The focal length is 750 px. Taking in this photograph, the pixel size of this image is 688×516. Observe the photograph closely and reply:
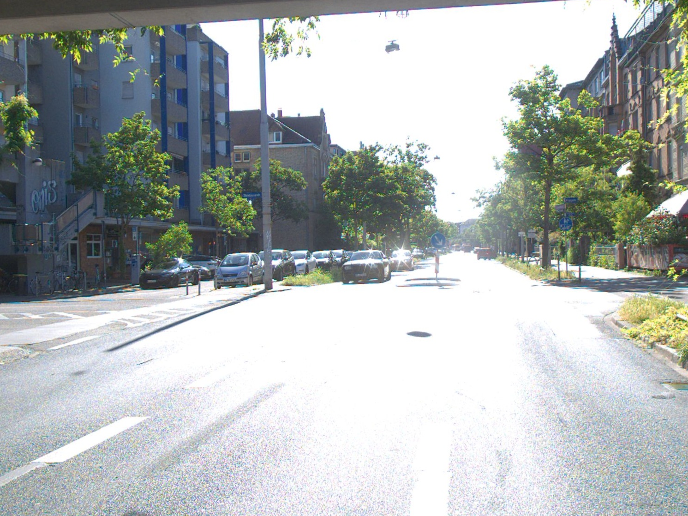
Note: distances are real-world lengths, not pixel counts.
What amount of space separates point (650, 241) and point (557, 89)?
8.71 meters

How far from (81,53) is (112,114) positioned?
51.3 m

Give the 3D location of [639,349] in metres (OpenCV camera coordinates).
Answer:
(4.40, 1.30, 10.94)

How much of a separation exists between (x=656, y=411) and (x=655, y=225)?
93.1ft

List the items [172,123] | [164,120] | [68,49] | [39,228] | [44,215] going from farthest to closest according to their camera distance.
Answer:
[172,123]
[164,120]
[44,215]
[39,228]
[68,49]

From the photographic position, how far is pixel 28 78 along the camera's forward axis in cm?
4929

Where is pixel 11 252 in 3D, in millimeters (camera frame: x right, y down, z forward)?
(-14752, -225, 33822)

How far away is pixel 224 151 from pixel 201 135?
6516mm

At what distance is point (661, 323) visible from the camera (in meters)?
12.0

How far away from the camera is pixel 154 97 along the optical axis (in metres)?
61.4

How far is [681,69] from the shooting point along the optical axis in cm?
1055

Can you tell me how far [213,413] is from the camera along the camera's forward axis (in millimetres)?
7192

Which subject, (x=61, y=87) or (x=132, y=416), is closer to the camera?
(x=132, y=416)

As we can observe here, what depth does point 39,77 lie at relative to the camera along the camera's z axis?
183 feet

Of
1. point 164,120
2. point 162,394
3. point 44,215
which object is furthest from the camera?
point 164,120

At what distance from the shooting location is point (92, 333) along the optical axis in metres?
14.8

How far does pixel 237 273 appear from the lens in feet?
112

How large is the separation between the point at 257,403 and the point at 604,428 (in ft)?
10.8

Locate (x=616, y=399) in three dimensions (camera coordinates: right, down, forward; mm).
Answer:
(2788, 1377, 7539)

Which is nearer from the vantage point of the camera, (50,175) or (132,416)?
(132,416)

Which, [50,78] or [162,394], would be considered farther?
[50,78]

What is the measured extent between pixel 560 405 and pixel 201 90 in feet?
222

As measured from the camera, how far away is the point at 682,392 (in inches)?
310
